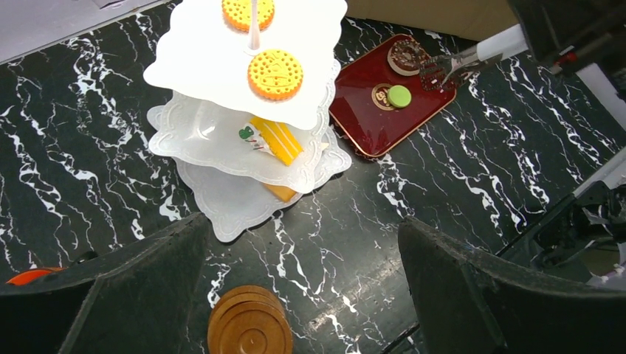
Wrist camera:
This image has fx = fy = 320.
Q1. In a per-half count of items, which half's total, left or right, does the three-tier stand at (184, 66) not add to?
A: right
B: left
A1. A

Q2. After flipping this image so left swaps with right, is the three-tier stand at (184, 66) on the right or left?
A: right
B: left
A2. A

